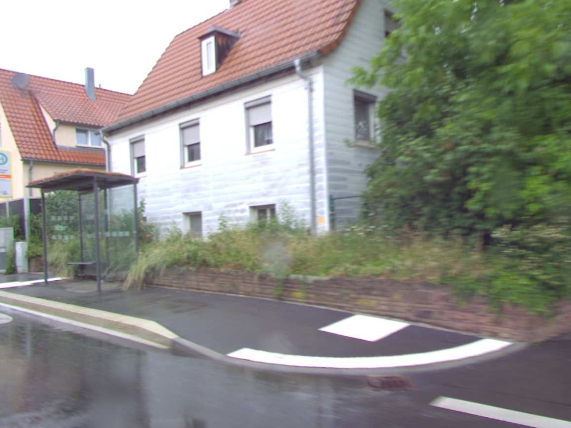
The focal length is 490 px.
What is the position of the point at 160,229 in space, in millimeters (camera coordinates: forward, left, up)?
(14793, 3652, -450)

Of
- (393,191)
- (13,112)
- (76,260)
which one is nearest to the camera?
(393,191)

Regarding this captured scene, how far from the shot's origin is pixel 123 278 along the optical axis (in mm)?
12580

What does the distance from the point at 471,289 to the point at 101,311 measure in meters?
10.2

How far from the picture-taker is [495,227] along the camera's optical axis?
6.45m

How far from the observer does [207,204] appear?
13.5 meters

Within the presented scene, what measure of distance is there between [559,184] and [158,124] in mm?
12053

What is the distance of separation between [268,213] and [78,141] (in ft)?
57.3

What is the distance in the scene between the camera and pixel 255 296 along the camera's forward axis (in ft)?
29.6

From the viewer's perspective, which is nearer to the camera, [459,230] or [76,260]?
[459,230]

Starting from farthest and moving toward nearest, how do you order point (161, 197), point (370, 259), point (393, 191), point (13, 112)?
point (13, 112) > point (161, 197) > point (393, 191) > point (370, 259)

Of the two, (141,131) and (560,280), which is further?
(141,131)

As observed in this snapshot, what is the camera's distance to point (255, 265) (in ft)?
30.8

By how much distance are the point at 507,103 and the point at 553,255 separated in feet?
6.36

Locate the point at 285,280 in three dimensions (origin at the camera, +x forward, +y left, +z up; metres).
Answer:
(8.57, 0.00, -1.13)

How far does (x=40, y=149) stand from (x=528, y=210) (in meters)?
23.4

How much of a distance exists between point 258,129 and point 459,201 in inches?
304

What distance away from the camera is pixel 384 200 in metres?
9.18

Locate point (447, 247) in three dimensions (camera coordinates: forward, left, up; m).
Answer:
(7.10, -2.41, -0.48)

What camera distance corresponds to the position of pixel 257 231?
1059 cm

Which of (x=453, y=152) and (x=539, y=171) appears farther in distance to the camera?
(x=453, y=152)

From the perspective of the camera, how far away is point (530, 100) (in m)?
6.32

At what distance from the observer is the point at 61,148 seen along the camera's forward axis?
24.9 m
